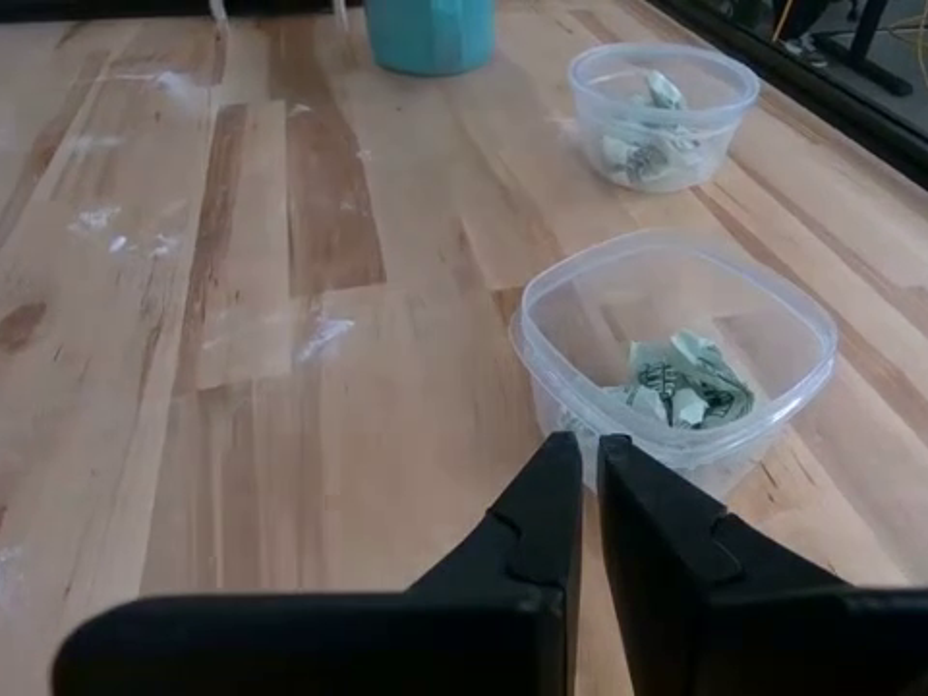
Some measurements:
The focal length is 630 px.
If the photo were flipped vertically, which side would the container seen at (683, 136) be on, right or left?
right
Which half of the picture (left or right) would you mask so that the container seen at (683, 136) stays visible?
left
